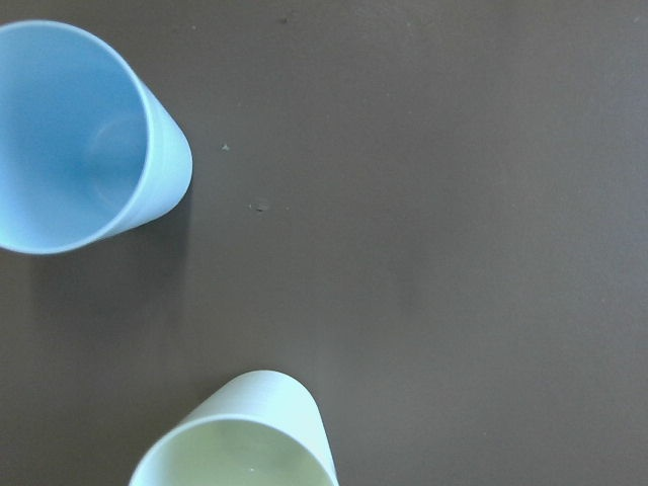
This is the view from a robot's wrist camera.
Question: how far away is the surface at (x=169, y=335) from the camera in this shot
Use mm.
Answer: 240 mm

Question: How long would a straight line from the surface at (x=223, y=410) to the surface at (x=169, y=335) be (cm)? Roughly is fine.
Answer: 8 cm

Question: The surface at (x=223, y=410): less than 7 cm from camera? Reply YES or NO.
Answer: NO

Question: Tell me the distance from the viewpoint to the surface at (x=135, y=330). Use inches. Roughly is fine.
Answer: 9 in

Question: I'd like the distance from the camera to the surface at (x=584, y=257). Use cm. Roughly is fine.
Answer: 24 cm

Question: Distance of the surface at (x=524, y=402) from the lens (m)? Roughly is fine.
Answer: 0.24 m

